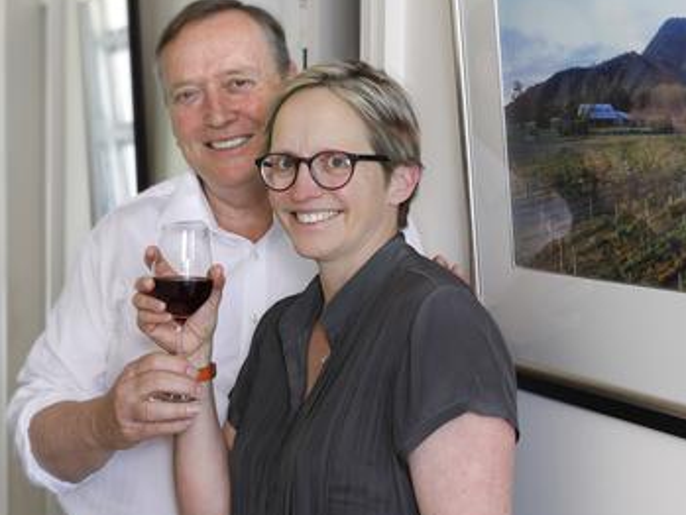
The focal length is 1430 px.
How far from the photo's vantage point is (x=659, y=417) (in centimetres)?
166

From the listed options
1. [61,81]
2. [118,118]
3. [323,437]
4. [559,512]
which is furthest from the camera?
[61,81]

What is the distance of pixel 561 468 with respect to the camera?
74.8 inches

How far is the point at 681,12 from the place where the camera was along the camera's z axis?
5.16 feet

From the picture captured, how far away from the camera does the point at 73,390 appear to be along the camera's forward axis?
2262mm

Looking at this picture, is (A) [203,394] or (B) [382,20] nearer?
(A) [203,394]

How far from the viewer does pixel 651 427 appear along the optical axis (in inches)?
66.0

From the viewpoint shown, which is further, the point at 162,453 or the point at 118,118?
the point at 118,118

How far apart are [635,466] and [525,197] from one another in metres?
0.41

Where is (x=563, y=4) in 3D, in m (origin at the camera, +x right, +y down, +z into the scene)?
(0.28, -0.32, 1.80)

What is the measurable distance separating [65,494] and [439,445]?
965mm

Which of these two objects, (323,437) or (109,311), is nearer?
(323,437)

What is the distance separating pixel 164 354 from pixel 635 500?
2.03 ft

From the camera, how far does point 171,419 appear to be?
182cm

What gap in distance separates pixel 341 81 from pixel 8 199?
4439mm

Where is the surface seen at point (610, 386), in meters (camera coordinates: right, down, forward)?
(0.33, 0.16, 1.76)

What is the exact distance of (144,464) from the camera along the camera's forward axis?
7.36ft

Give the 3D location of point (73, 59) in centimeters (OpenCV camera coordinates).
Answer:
(-89, -65, 480)

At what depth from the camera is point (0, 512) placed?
238 inches

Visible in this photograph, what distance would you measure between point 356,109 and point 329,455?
402 millimetres

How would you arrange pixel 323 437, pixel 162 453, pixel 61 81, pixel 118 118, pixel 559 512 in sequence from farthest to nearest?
pixel 61 81 > pixel 118 118 > pixel 162 453 > pixel 559 512 > pixel 323 437

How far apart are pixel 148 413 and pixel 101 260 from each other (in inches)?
20.0

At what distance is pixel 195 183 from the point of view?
2238 mm
